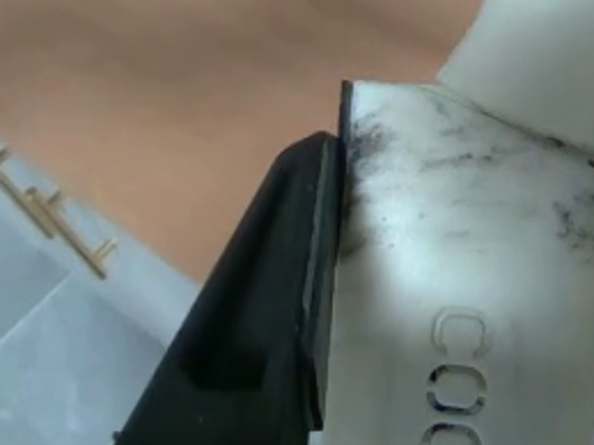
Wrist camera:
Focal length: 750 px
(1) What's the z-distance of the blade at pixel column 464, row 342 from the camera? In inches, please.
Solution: 4.8 inches
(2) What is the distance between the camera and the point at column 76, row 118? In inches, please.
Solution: 25.1 inches
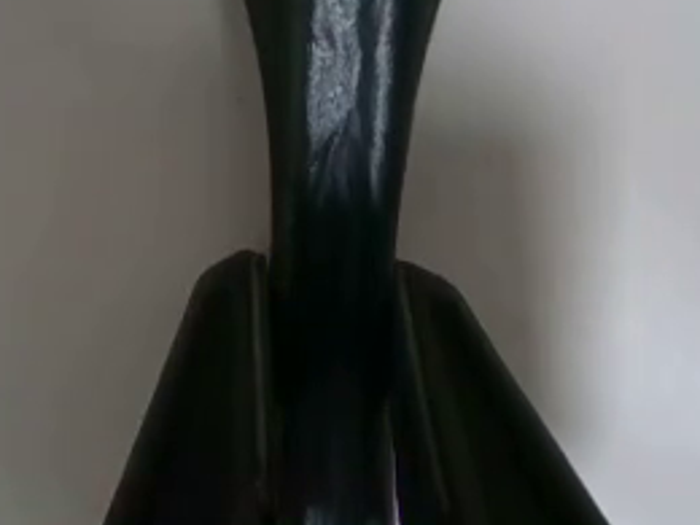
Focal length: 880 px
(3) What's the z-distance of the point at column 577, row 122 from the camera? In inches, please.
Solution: 5.5 inches
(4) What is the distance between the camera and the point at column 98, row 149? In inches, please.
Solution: 5.3 inches
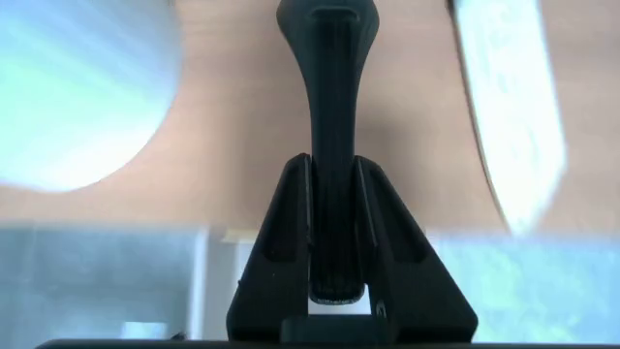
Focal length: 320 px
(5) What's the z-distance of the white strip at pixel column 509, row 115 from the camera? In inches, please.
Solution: 7.8 inches
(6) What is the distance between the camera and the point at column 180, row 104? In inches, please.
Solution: 9.3 inches
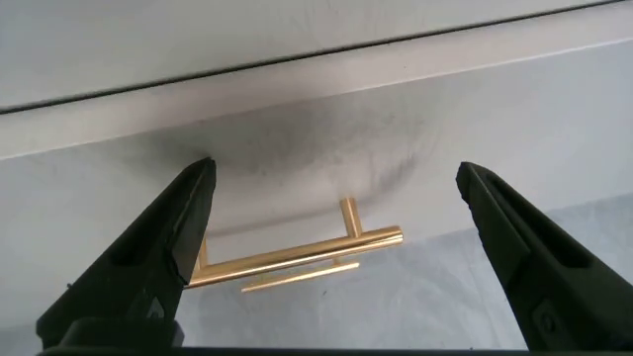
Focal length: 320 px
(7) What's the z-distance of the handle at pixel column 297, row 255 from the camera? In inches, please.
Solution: 8.6 inches
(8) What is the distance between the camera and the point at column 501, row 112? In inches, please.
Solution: 6.7 inches
